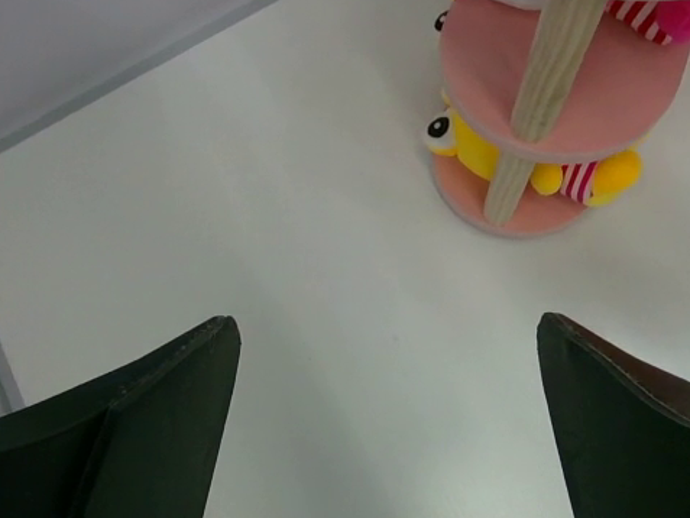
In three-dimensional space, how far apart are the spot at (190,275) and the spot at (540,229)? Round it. 14 inches
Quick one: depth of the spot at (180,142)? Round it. 26 inches
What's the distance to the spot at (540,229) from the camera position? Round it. 21 inches
